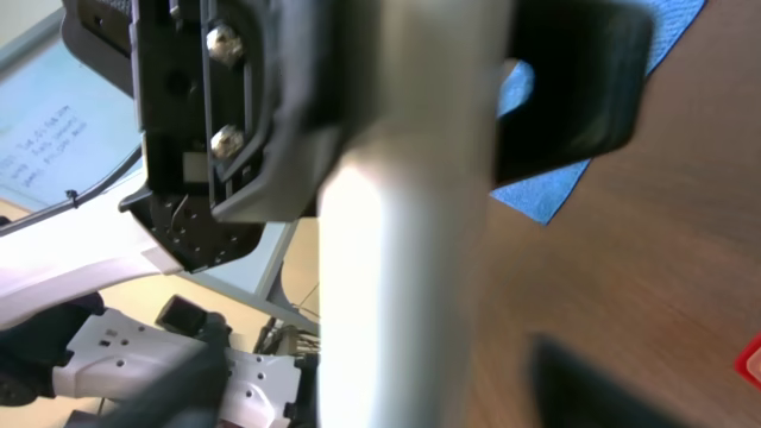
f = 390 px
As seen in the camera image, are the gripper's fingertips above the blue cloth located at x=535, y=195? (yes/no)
no
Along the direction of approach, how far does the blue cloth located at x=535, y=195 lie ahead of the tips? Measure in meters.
about 0.352m
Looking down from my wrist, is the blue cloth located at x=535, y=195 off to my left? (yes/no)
no
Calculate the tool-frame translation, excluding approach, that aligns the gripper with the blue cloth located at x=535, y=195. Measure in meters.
0.181m to the right, 0.124m down
